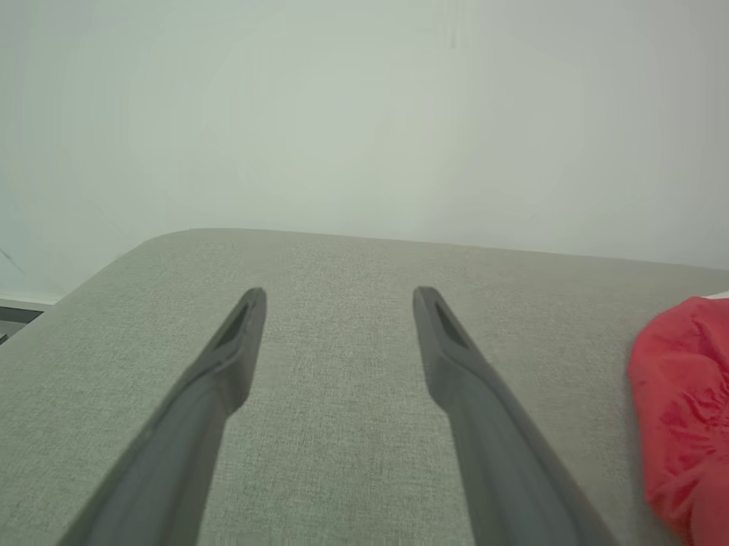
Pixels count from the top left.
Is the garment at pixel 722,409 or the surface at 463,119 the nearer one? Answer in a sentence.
The garment at pixel 722,409 is nearer the lens.
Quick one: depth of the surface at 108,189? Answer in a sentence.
The depth is 64.9 cm.
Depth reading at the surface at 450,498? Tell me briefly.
About 19.9 cm from the camera.
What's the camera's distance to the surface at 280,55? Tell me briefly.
Looks like 55.7 cm.
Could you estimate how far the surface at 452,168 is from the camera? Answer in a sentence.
I'd estimate 62.4 cm.
